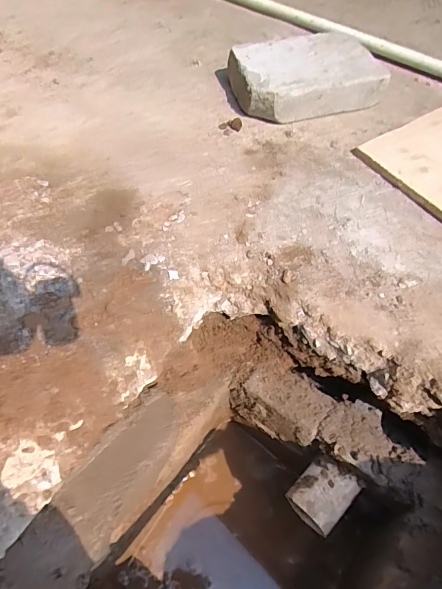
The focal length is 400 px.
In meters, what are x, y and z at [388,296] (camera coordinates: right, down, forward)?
(0.264, 0.003, 0.635)

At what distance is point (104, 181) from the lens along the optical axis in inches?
29.71

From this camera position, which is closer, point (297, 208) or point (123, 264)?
point (123, 264)

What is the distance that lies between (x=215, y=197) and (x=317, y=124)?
318 millimetres

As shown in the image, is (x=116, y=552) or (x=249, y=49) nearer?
(x=116, y=552)

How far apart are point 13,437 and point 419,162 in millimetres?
832

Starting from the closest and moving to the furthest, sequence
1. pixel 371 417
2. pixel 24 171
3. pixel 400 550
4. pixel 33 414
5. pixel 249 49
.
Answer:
pixel 33 414, pixel 400 550, pixel 371 417, pixel 24 171, pixel 249 49

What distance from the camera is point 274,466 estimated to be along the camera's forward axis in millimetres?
934

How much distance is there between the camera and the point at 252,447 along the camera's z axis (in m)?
0.956

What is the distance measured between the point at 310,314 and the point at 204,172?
355 millimetres

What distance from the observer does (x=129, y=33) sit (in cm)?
108.0

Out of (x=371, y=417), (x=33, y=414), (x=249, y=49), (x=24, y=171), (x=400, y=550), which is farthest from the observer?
(x=249, y=49)

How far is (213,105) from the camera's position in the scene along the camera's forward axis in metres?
0.911

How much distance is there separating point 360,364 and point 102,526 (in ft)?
1.463

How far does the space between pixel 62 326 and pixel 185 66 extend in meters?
0.739

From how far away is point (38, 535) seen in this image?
0.555 metres

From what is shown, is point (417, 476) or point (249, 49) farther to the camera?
point (249, 49)

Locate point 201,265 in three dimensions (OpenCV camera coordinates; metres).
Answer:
(-0.031, -0.047, 0.661)

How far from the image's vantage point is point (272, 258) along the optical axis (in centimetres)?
66.3

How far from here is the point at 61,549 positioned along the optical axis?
0.551 m

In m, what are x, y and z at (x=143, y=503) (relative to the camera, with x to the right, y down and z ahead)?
(-0.124, 0.333, 0.639)

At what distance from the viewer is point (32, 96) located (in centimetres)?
91.3

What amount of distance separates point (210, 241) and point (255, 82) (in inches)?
14.57
